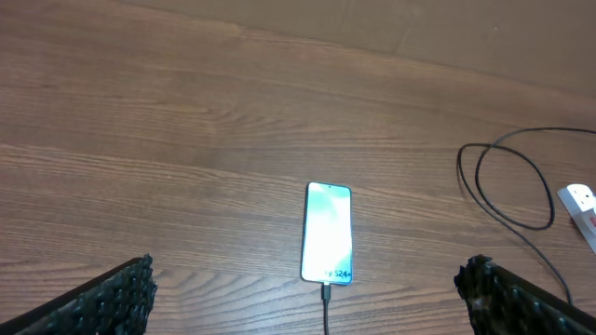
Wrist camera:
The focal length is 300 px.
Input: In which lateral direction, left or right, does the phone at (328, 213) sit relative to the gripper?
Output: right
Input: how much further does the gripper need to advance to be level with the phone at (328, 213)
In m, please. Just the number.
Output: 0.34
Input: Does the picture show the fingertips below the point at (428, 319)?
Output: no
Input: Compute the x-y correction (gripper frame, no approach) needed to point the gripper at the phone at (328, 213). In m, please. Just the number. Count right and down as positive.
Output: [0.05, 0.21]
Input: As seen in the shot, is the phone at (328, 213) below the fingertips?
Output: no
